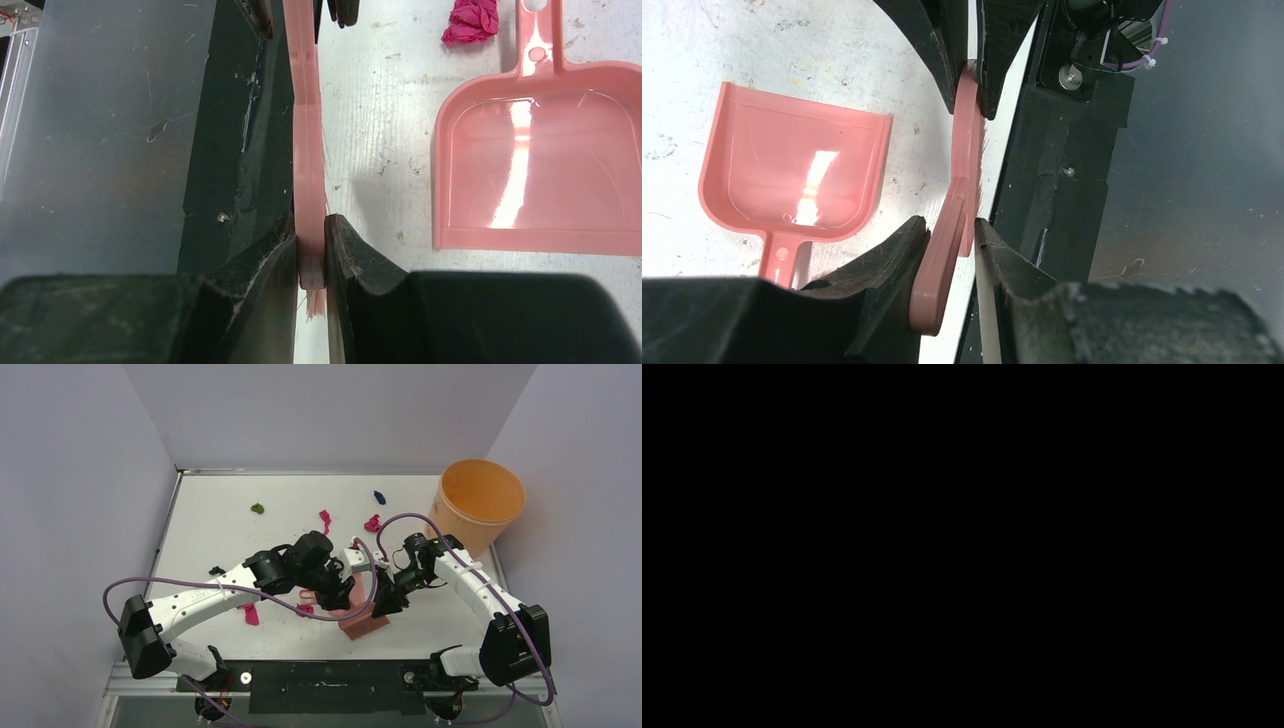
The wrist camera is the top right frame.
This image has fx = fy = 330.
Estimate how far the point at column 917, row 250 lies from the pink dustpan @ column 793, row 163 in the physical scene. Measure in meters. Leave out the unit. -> 0.241
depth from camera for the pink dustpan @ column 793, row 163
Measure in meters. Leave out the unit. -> 0.303
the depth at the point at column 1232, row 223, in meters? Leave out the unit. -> 0.446
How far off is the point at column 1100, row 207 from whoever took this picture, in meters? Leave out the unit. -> 0.388
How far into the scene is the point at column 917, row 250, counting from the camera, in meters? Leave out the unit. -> 0.112
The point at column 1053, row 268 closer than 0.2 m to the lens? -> Nope.
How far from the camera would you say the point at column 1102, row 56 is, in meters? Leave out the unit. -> 0.384
